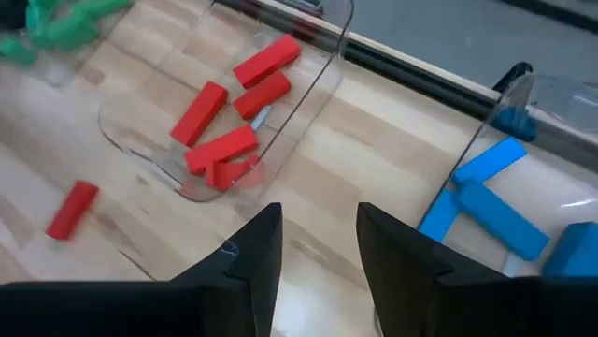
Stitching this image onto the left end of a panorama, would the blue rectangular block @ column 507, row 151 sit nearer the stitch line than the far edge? Yes.
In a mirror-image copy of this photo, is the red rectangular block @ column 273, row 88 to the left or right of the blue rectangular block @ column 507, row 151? Right.
